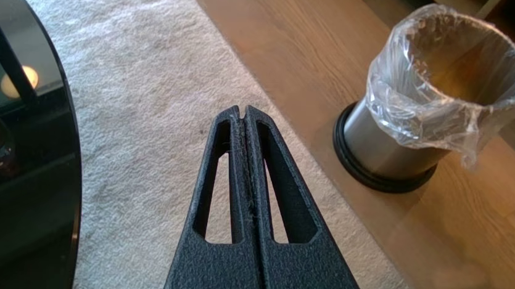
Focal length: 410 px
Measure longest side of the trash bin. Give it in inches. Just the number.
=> 14.3
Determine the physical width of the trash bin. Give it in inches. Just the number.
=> 8.3
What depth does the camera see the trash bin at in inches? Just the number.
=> 23.4
